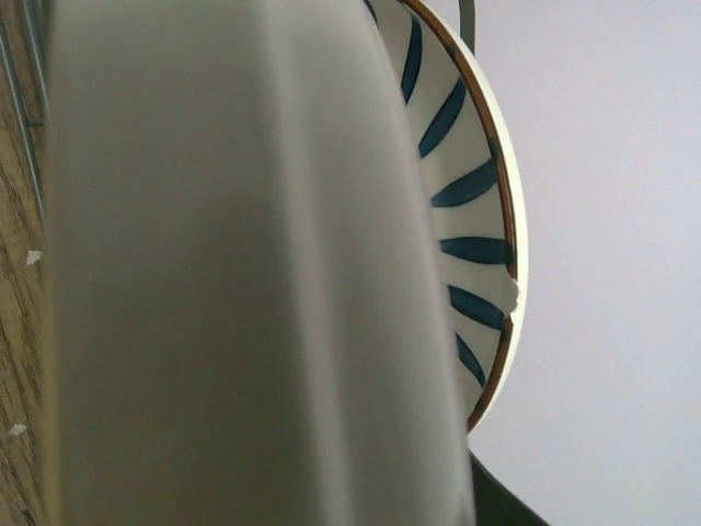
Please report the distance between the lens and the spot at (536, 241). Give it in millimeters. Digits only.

421

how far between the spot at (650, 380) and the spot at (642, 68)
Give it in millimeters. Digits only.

280

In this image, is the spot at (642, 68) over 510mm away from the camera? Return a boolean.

false

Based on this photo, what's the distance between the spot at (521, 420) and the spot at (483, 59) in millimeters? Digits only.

393

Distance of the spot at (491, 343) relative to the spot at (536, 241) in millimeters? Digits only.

318

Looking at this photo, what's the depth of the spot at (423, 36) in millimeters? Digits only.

142

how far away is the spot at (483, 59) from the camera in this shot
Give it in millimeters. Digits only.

394

